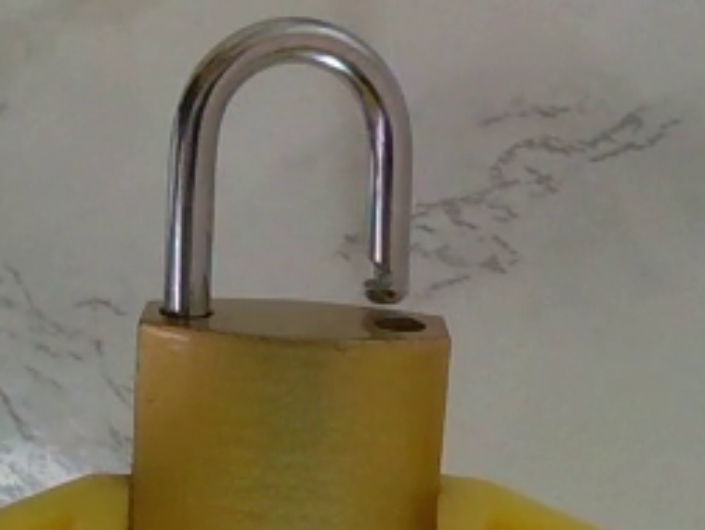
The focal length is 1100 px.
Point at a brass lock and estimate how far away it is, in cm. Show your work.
Location: (285, 414)
Endpoints: (139, 323), (445, 338)
Span in the image = sqrt((445 - 139)^2 + (338 - 323)^2) = 306 px
Physical span: about 2.4 cm
Distance = focal length * physical span / span in the image = 1100 * 2.4 / 306 = 8.6 cm
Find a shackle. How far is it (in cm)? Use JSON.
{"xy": [330, 48], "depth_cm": 9.3}
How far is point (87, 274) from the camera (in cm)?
15.3
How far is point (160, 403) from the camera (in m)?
0.085
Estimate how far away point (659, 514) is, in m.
0.123
